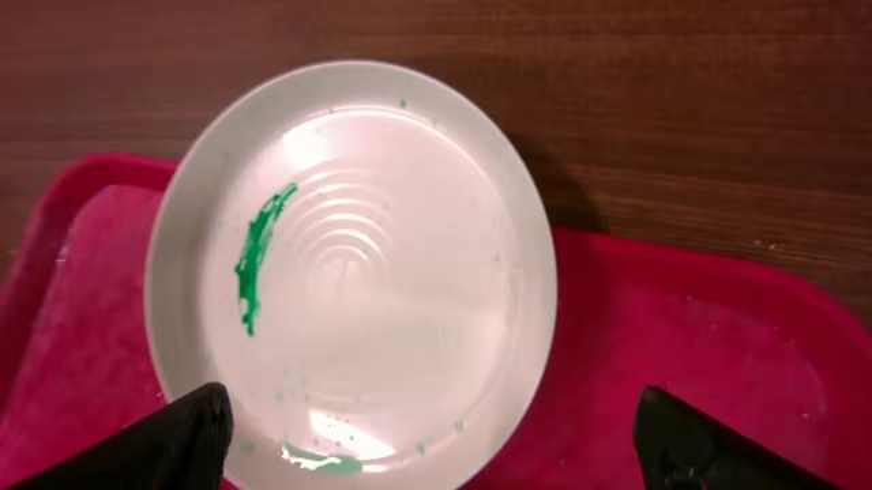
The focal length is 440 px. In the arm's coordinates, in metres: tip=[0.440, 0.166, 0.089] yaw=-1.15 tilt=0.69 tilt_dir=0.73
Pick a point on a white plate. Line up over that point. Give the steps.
White plate: pixel (352, 286)
Where the gripper would land: (485, 378)
Error right in the picture ≈ -0.067 m
Error up in the picture ≈ 0.040 m
Picture right, in the arm's axes = (cos(yaw), sin(yaw)) = (cos(-1.15), sin(-1.15)) = (0.408, -0.913)
Picture up, in the arm's axes = (-sin(yaw), cos(yaw)) = (0.913, 0.408)
Move = error right × picture right + error up × picture up = -0.067 × (0.408, -0.913) + 0.040 × (0.913, 0.408) = (0.009, 0.077) m
Goal = tip + move = (0.440, 0.166) + (0.009, 0.077) = (0.449, 0.243) m
Length of the move = √(0.009² + 0.077²) = 0.078 m
Lined up to begin with (within 0.02 m)? 0.078 ≥ 0.02, so no
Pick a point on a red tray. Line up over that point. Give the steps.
Red tray: pixel (703, 325)
Where the gripper would land: (485, 378)
Error right in the picture ≈ 0.084 m
Error up in the picture ≈ 0.021 m
Picture right, in the arm's axes = (cos(yaw), sin(yaw)) = (cos(-1.15), sin(-1.15)) = (0.408, -0.913)
Picture up, in the arm's axes = (-sin(yaw), cos(yaw)) = (0.913, 0.408)
Move = error right × picture right + error up × picture up = 0.084 × (0.408, -0.913) + 0.021 × (0.913, 0.408) = (0.053, -0.068) m
Goal = tip + move = (0.440, 0.166) + (0.053, -0.068) = (0.493, 0.098) m
Length of the move = √(0.053² + (-0.068)²) = 0.086 m
Lined up to begin with (within 0.02 m)? 0.086 ≥ 0.02, so no
